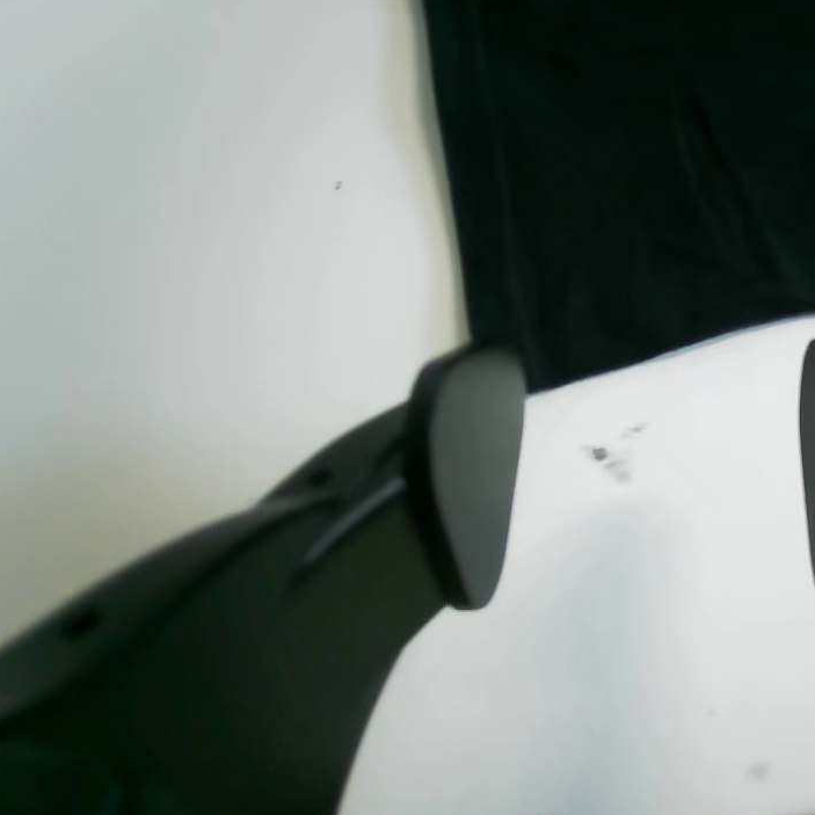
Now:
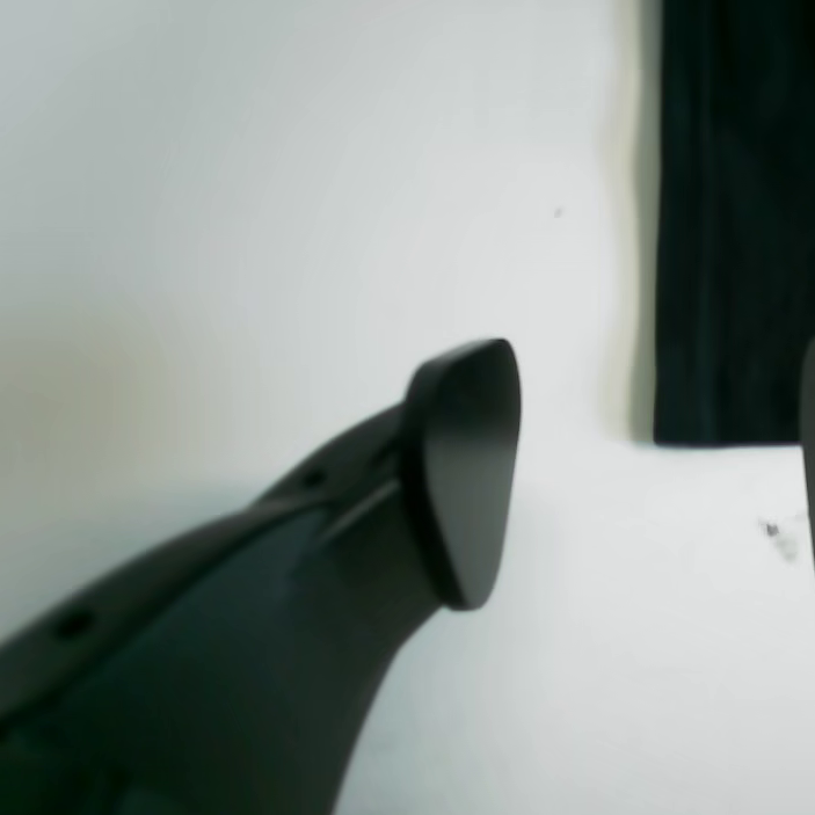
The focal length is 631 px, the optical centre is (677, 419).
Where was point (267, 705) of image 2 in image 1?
on the gripper
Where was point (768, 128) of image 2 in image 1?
[545, 38]
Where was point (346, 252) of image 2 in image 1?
[172, 289]
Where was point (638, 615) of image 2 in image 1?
hidden
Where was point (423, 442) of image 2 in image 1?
on the gripper
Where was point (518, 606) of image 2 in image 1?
hidden
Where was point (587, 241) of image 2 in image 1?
[386, 212]
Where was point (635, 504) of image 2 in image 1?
hidden
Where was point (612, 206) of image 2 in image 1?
[404, 169]
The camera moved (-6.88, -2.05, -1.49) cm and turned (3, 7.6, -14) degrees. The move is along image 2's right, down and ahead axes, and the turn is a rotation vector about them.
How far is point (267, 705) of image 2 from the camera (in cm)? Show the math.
Match in image 1: it moves with the camera, so can't triangulate
Estimated depth: about 6.3 cm
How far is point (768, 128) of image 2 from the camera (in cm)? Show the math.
Match in image 1: (545, 38)
Lens distortion: small
Without the rotation = (545, 38) rotated by (-3, -7.6, 14) degrees = (555, 42)
Shift in x = 555 - 768 = -213 px
Pixels from centre = 555 - 677 = -122 px
Depth = (focal length * move right - pixels from centre * move ahead) / shift = (631 * (-6.88) - (-122) * (-1.49)) / (-213) = (-4341.28 - 181.78) / (-213) = -4523.06 / (-213) = 21.2 cm
